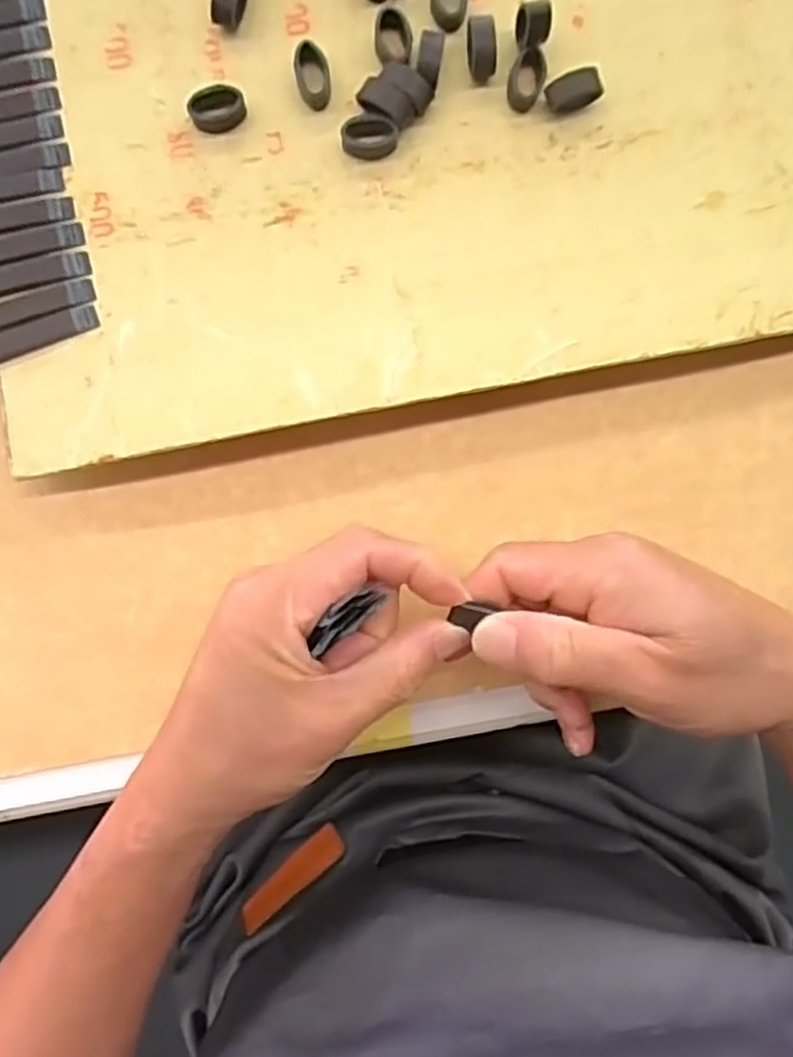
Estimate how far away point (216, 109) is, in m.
0.284
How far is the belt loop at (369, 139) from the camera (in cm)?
29.0
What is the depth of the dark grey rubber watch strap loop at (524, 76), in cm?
29.4
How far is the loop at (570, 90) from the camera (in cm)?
29.5
